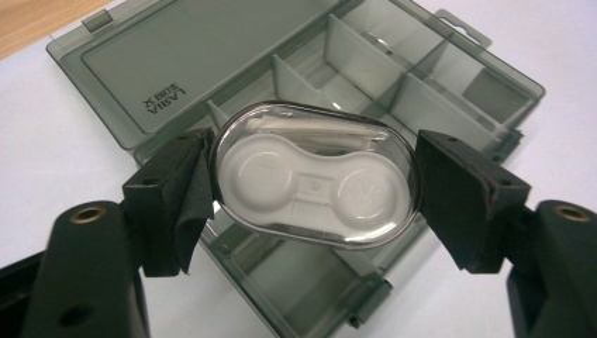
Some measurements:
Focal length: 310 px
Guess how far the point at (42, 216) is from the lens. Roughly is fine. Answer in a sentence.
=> Looking through the camera, the point at (42, 216) is about 18cm away.
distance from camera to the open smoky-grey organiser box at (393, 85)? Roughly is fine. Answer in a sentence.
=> The open smoky-grey organiser box at (393, 85) is at a depth of 17cm.
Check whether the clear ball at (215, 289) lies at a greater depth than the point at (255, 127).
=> I don't see any clear ball in this image.
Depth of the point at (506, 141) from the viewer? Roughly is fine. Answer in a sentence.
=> From where the picture was taken, the point at (506, 141) is about 17cm away.
